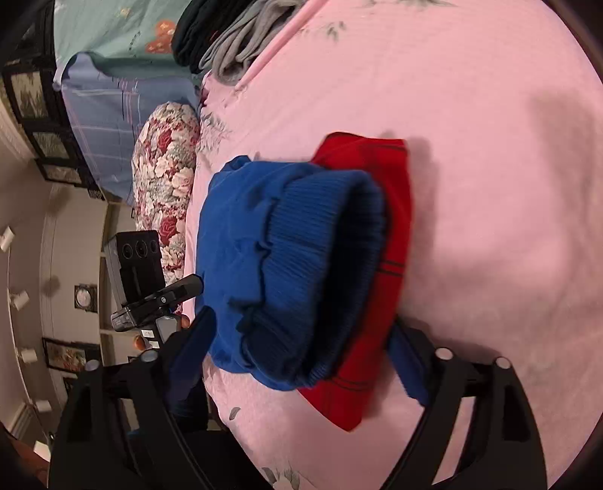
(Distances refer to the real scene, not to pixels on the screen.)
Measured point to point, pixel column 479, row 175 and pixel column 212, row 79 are 0.670 meters apart.
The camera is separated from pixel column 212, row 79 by 0.487 meters.
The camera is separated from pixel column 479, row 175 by 0.079 meters.
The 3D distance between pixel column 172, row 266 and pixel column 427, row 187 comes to 0.648 meters.
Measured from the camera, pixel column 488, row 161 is 0.074 meters away.
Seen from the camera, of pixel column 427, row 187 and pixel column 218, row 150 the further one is pixel column 218, row 150.
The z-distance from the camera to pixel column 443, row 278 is 0.091 meters.
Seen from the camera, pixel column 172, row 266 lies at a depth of 0.588 meters.
